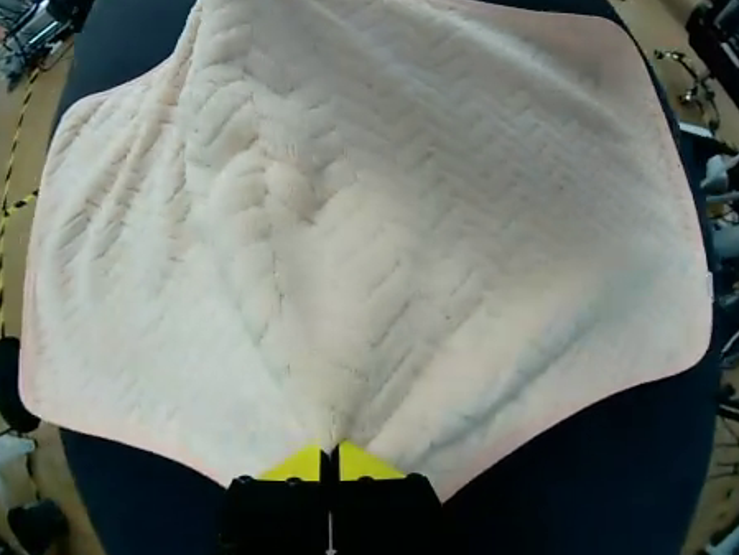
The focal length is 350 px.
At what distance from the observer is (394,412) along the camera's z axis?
0.549ft

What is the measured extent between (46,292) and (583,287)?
1.263ft

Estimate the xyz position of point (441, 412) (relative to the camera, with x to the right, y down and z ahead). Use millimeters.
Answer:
(39, 68, 167)

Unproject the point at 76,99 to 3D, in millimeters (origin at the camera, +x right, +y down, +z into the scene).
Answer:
(-294, -200, 232)

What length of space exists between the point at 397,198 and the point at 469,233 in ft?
0.14

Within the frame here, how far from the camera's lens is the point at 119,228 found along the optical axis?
0.650ft

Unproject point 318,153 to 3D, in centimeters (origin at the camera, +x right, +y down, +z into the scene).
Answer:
(-2.6, -6.7, 18.0)

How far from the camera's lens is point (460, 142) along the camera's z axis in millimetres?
191

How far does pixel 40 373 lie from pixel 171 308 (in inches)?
5.91

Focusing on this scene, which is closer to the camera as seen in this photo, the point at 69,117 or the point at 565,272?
the point at 565,272

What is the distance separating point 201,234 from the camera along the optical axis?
186 mm

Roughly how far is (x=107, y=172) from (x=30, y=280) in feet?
0.40

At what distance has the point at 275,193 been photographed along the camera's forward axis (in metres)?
0.18

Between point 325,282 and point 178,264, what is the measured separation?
9.5cm

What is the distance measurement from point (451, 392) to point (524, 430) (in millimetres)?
52

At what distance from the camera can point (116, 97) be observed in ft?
0.74

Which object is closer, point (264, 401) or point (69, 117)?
point (264, 401)

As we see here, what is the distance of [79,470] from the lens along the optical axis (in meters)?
0.20

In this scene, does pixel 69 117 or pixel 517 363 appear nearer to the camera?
pixel 517 363

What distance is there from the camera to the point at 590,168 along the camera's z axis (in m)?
0.18

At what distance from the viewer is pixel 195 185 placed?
0.615ft
